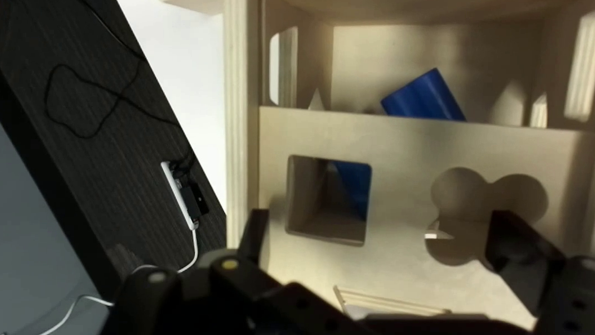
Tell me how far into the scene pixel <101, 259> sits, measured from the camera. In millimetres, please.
~1429 millimetres

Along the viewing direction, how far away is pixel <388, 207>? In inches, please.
~6.4 inches

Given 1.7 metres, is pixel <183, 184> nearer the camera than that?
yes

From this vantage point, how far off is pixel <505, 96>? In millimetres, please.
~223 millimetres

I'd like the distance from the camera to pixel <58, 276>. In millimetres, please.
~1286 millimetres

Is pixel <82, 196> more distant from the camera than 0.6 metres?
yes

